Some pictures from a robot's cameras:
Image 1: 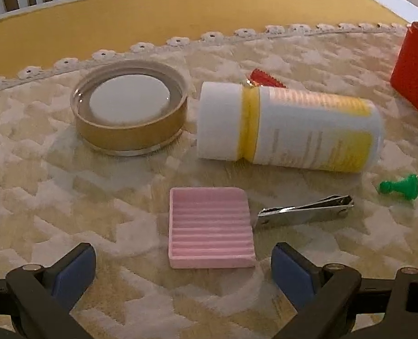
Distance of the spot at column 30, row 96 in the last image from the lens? Around 0.244 meters.
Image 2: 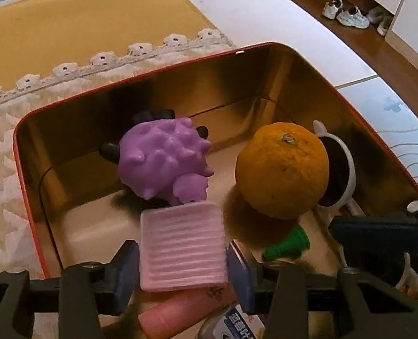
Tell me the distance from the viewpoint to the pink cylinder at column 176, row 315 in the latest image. Around 0.152 meters.
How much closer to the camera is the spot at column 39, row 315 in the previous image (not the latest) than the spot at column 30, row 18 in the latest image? 0.243 meters.
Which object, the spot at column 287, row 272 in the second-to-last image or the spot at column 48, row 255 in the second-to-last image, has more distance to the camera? The spot at column 48, row 255 in the second-to-last image.
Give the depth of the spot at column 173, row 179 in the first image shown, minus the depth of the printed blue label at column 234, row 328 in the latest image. 0.046 meters.
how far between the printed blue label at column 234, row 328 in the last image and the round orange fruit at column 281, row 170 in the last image Around 0.079 meters.
